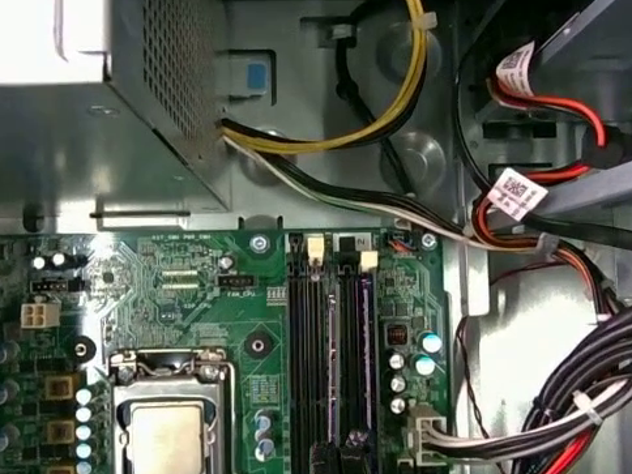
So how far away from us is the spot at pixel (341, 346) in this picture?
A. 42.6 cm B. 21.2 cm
B.

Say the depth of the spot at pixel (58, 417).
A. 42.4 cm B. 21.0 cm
B.

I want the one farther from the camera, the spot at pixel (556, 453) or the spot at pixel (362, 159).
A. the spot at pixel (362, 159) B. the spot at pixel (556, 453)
A.

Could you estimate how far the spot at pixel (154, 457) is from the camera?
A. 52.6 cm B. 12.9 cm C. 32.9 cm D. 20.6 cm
D.

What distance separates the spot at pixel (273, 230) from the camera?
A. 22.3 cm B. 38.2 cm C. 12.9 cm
A.

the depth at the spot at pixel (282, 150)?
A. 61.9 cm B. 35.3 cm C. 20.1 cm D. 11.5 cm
C.

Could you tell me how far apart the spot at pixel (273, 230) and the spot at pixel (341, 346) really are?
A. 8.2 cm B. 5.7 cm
B.

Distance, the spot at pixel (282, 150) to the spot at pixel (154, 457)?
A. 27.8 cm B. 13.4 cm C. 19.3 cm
B.

